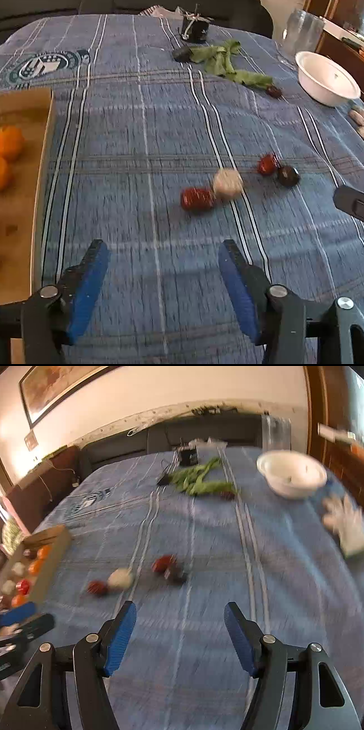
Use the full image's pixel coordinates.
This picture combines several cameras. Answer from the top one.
How far into the scene is the point at (200, 309), counting from the camera? Answer in meters. Leave out the unit.
Answer: 0.147
quick q: the point at (7, 310) farther from cam than the point at (90, 138)?
Answer: no
Give the depth of the bench at (126, 138) relative to the camera. Answer in meters. Leave out the unit.
Answer: 0.234
Measure the bench at (126, 138) to the point at (7, 310), straight line. Answer in meters. Leave out the unit.
Answer: 0.197
How far does the point at (88, 273) lie from the point of view of this shot? Answer in meters. Leave out the unit.
Answer: 0.087
